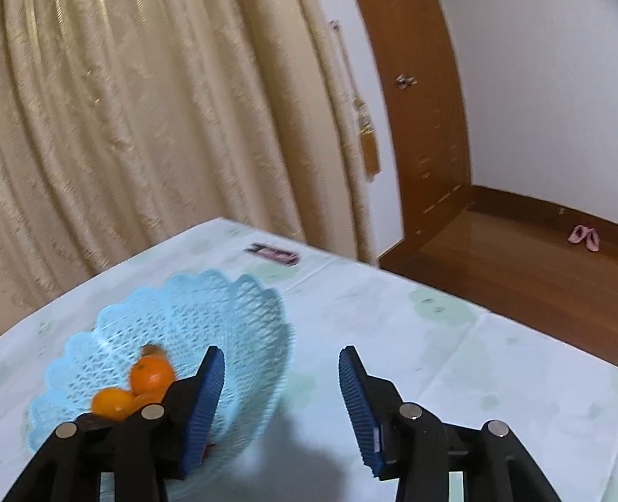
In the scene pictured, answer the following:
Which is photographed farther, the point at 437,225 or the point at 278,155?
the point at 437,225

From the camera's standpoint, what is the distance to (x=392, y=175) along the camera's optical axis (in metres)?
1.39

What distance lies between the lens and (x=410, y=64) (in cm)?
133.0

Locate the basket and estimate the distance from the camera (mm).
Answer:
[232,310], 241 mm

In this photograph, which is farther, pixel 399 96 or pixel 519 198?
pixel 519 198

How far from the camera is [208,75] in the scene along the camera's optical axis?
647 mm

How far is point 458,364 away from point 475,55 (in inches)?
89.59

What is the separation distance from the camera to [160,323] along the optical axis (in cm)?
25.2

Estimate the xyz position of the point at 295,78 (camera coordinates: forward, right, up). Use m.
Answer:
(0.763, -0.027, 0.490)

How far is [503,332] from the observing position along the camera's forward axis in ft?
0.63

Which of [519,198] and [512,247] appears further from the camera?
[519,198]

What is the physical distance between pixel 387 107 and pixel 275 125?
69.9cm

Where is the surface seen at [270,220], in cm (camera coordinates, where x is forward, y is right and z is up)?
(89.4, -11.3, 9.2)

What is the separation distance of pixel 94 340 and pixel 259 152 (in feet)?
2.23

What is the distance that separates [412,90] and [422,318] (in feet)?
5.00

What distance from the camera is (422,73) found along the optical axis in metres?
1.41

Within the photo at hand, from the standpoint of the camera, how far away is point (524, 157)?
65.64 inches

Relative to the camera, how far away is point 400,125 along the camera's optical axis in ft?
4.45
